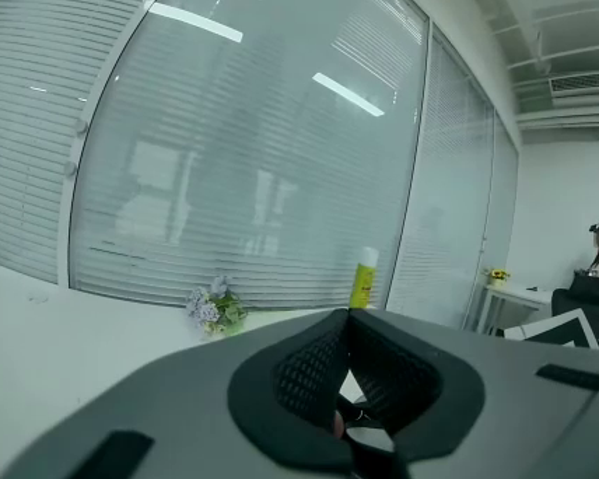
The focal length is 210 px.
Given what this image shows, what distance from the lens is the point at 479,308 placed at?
1.525 m

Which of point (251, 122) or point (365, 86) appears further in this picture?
point (365, 86)

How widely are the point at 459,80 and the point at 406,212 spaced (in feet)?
3.494

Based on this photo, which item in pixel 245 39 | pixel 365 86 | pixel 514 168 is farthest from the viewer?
pixel 514 168

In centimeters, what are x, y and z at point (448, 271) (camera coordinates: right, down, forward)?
(88.5, 21.7, 108.4)

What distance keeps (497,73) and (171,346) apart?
2.955 metres

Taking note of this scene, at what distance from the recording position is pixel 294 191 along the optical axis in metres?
0.613

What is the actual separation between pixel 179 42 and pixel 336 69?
489mm

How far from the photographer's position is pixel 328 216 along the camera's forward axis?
67.5cm

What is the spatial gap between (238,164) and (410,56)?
3.116 ft

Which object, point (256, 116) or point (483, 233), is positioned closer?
point (256, 116)

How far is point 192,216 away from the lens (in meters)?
0.520

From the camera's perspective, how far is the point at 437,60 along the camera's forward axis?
76.2 centimetres

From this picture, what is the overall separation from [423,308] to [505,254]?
1783 millimetres

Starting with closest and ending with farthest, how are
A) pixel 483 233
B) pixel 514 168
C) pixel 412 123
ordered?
pixel 412 123 < pixel 483 233 < pixel 514 168

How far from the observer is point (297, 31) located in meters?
0.491

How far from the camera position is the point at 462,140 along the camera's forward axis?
37.69 inches

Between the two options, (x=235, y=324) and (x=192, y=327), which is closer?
(x=192, y=327)

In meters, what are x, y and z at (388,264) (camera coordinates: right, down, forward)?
(0.367, 0.110, 0.835)

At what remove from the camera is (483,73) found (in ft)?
3.292

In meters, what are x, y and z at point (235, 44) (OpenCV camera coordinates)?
(-0.204, -0.527, 0.444)

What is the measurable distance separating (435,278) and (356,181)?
0.783 m

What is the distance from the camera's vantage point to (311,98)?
0.567 meters
